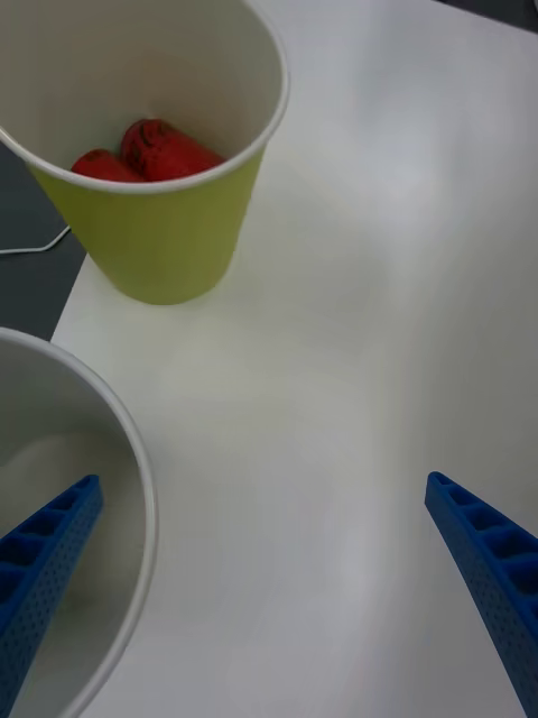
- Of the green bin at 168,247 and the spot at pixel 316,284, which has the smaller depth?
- the green bin at 168,247
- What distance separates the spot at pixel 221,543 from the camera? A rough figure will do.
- about 424 millimeters
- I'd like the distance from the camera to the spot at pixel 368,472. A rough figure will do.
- about 470 millimeters
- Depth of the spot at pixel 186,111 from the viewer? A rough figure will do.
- about 412 millimeters
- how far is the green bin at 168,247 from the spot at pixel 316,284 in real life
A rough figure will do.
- about 236 millimeters
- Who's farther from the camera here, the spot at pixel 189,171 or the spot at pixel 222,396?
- the spot at pixel 222,396
